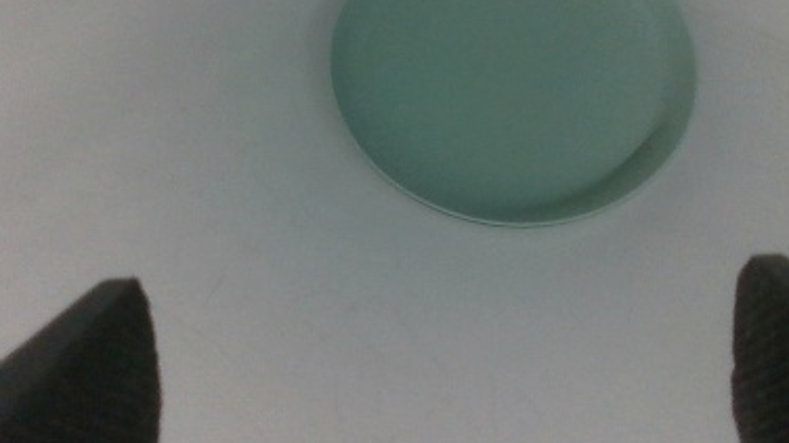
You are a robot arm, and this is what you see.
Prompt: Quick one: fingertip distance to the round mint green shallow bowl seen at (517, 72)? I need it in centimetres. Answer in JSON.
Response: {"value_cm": 38.4}

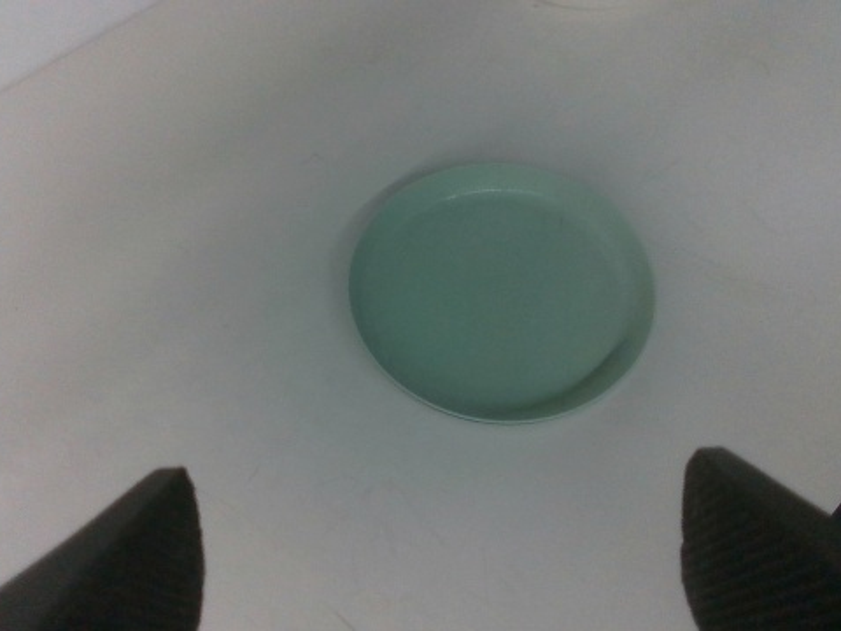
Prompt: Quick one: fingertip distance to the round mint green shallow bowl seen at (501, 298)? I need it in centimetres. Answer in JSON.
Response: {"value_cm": 38.3}

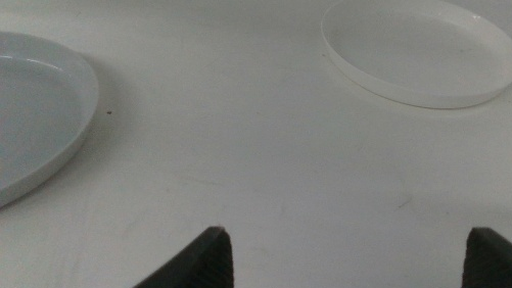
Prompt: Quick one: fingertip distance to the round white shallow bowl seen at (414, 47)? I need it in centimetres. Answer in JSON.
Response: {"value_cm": 35.8}

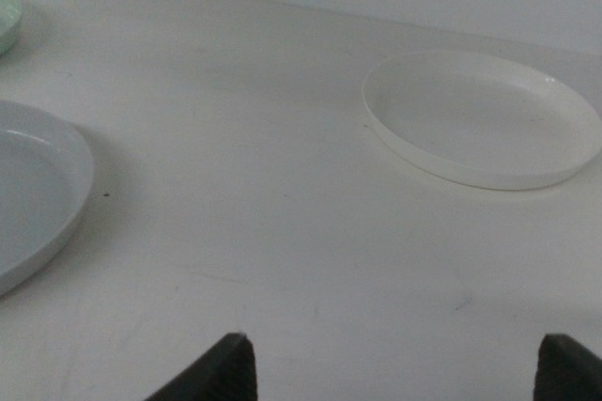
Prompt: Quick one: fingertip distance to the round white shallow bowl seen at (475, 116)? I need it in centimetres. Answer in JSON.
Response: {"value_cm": 35.8}

